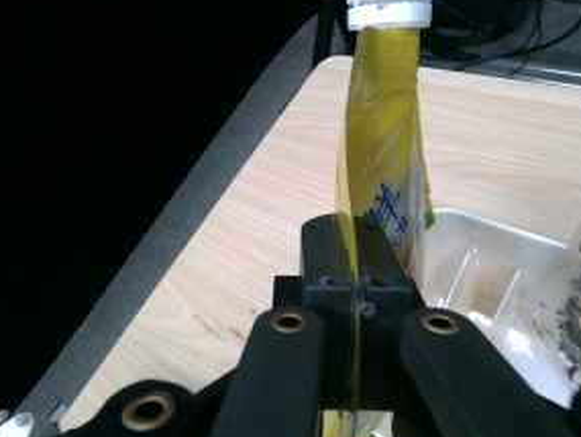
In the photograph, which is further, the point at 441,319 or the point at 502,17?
the point at 502,17

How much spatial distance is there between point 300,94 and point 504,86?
0.737ft

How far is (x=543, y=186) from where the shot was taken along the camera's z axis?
1.183ft

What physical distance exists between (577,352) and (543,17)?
1.37m

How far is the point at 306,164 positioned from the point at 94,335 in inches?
44.12

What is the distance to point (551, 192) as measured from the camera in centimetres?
35.5

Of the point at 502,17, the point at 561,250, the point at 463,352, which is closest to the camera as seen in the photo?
the point at 463,352

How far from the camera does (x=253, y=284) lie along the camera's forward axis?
42.1 cm

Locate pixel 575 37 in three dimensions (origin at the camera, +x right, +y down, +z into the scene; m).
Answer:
(0.791, -0.500, 1.212)

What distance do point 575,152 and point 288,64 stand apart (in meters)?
1.33

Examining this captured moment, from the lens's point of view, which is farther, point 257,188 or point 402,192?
point 257,188

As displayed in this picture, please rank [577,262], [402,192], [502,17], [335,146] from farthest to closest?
[502,17] > [335,146] > [577,262] > [402,192]

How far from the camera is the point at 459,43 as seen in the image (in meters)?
1.35

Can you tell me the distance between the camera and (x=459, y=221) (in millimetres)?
280

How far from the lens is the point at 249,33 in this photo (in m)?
1.28

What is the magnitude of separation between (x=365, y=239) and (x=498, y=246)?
0.20m

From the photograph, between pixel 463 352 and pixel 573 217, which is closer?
pixel 463 352

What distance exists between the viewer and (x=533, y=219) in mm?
350

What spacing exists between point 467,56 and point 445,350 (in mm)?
1450

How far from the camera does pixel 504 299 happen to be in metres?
0.27

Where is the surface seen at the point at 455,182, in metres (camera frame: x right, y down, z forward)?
(0.147, -0.032, 0.392)

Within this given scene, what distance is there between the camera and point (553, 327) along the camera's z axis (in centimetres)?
26.4

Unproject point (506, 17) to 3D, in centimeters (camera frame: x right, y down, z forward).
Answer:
(61.9, -57.5, 125.4)
